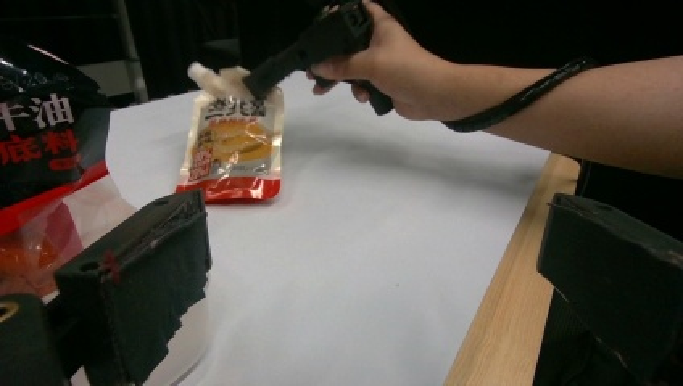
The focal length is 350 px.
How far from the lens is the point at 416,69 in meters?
0.308

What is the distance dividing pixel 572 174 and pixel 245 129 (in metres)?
0.406

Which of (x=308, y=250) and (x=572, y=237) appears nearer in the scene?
(x=572, y=237)

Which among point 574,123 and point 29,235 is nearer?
point 29,235

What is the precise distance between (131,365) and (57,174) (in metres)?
0.107

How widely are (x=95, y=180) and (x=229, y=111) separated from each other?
223 mm

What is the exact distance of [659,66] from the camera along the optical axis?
27.1 cm

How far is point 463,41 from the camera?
0.962 meters

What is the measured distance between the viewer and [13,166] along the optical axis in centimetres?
12.1

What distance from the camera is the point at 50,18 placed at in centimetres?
147.1

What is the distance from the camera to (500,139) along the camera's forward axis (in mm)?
472

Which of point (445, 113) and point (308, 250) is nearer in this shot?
point (308, 250)

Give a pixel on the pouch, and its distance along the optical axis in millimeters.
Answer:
[235,148], 334 millimeters

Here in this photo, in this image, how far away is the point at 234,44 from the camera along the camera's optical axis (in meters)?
1.780

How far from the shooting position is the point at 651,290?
0.063 meters

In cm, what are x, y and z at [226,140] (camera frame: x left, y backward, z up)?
(11.2, -34.0, 5.2)

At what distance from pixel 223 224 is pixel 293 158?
0.128m

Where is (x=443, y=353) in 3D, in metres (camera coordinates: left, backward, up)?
(-0.058, -0.198, -0.091)
